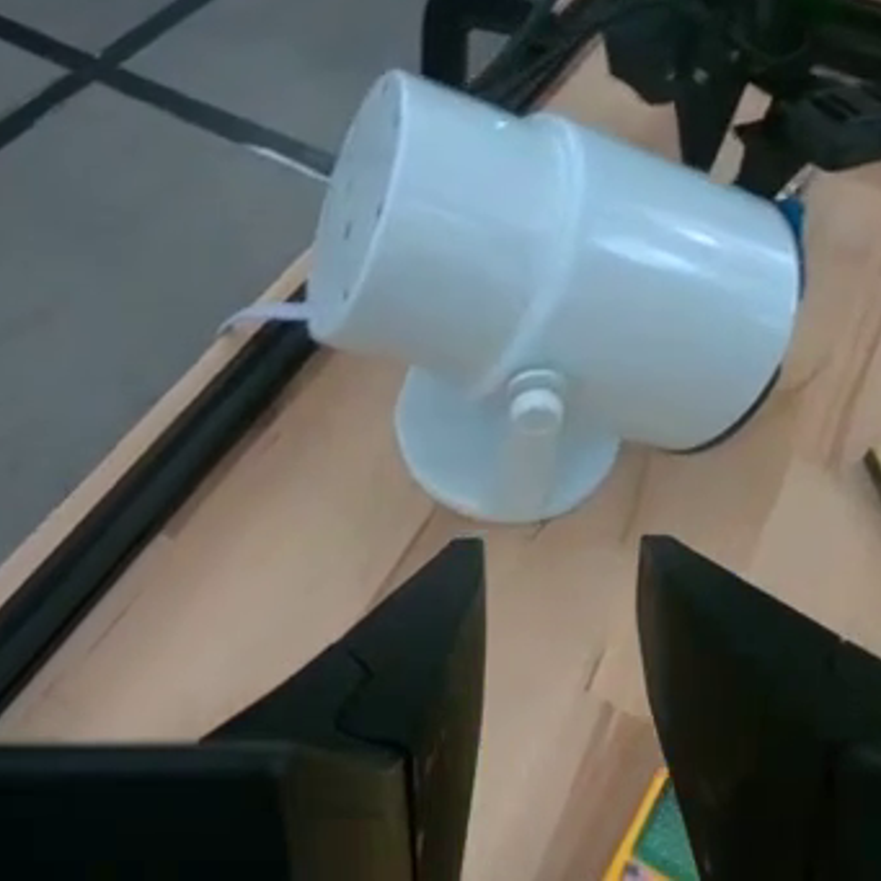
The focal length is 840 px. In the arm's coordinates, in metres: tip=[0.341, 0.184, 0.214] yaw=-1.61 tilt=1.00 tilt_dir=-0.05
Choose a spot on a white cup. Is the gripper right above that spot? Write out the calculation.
White cup: pixel (554, 275)
Going straight down, the gripper lands at: (512, 871)
Offset right in the image ~ 0.008 m
Offset up in the image ~ 0.141 m
Image right, in the arm's axes = (cos(yaw), sin(yaw)) = (cos(-1.61), sin(-1.61)) = (-0.039, -0.999)
Image up, in the arm's axes = (-sin(yaw), cos(yaw)) = (0.999, -0.039)
Move = offset right * image right + offset up * image up = 0.008 * (-0.039, -0.999) + 0.141 * (0.999, -0.039) = (0.141, -0.013) m
Goal = tip + move = (0.341, 0.184) + (0.141, -0.013) = (0.482, 0.171) m
Length of the move = sqrt(0.141**2 + (-0.013)**2) = 0.142 m
Lined up (within 0.02 m)? 0.142 >= 0.02, so no
